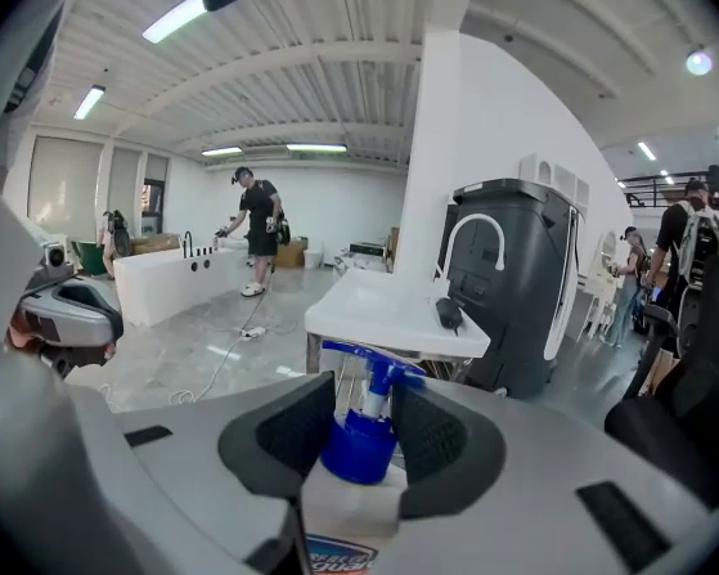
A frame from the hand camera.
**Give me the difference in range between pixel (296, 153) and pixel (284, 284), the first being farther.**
0.76 metres

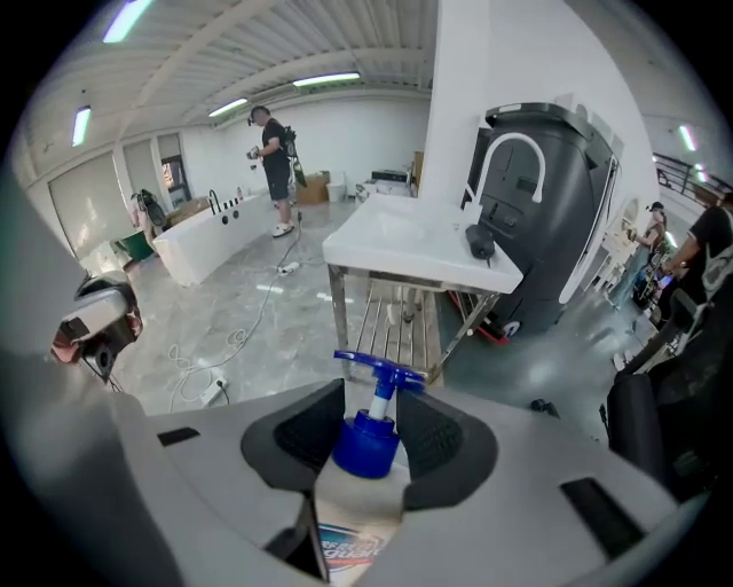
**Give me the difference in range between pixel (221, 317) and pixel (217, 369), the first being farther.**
0.34 metres

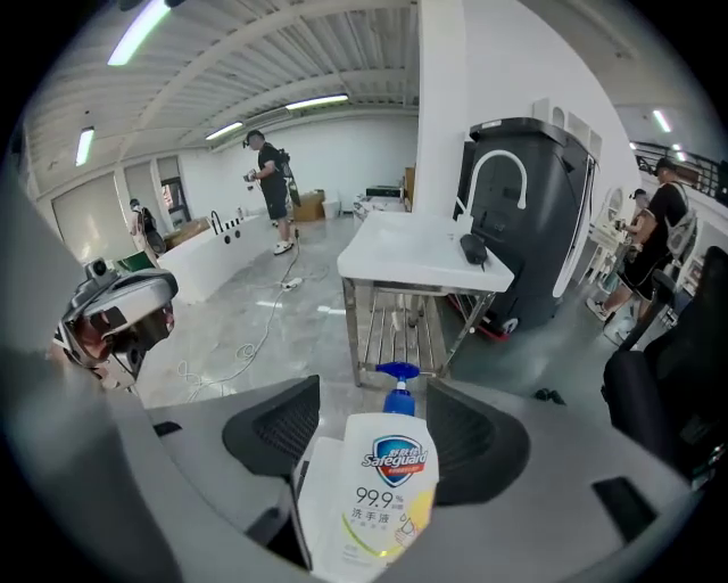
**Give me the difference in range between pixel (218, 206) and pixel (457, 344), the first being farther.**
3.81 metres

